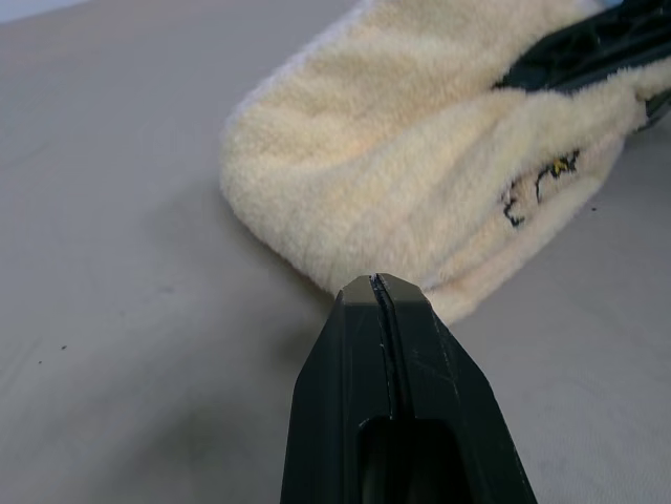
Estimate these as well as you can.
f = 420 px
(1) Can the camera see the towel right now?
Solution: yes
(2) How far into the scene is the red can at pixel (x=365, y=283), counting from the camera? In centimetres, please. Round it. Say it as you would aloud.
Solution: can't see any red can
